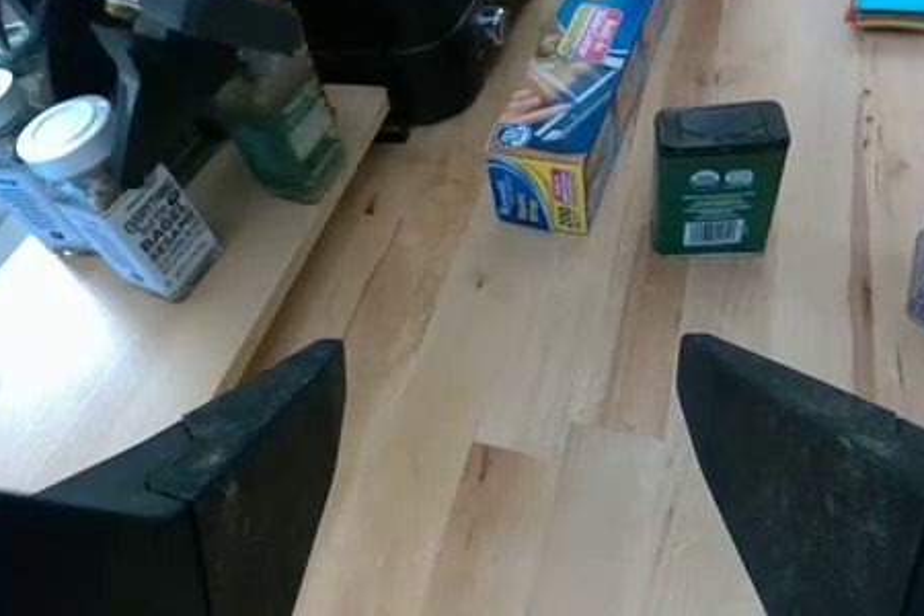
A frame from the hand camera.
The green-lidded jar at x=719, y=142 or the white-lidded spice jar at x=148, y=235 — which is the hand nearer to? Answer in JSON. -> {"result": "green-lidded jar"}
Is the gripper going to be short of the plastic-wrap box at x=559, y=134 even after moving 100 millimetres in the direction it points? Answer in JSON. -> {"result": true}
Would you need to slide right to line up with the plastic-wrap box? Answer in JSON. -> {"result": true}
